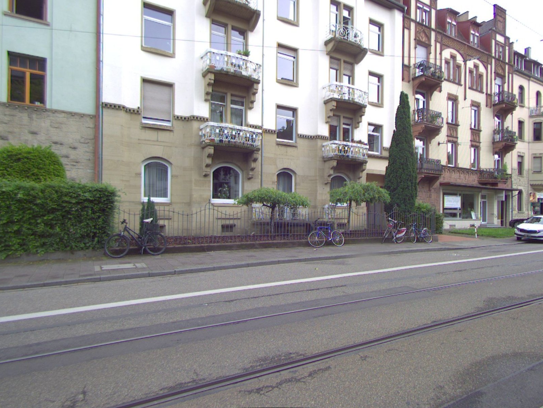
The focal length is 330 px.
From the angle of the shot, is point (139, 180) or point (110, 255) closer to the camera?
point (110, 255)

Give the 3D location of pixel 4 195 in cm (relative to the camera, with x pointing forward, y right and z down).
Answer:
(854, -672, -20)

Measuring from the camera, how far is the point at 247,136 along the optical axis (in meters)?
18.1

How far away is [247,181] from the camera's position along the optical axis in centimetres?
1823

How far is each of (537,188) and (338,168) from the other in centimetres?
2867

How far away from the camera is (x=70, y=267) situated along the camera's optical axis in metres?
8.11

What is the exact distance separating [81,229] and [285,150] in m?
12.7

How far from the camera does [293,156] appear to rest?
20230mm

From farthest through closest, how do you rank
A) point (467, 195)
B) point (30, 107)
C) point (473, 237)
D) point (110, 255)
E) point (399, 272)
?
point (467, 195), point (473, 237), point (30, 107), point (110, 255), point (399, 272)

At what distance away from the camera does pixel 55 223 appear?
381 inches

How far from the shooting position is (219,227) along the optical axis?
56.7 feet

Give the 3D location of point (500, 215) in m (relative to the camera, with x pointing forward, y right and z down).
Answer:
(33.12, 22.96, 1.05)

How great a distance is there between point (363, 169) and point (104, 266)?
1822 centimetres

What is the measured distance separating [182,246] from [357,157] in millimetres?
13690

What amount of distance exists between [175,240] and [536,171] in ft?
126

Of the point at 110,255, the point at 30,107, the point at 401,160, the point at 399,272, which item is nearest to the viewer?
the point at 399,272

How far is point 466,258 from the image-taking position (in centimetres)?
1057

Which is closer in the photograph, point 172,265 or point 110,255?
point 172,265

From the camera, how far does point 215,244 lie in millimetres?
11274

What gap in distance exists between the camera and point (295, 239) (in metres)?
12.9

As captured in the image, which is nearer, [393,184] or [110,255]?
[110,255]

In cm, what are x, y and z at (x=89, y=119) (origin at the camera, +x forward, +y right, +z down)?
(1477, -793, -355)

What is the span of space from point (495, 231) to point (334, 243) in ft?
46.4
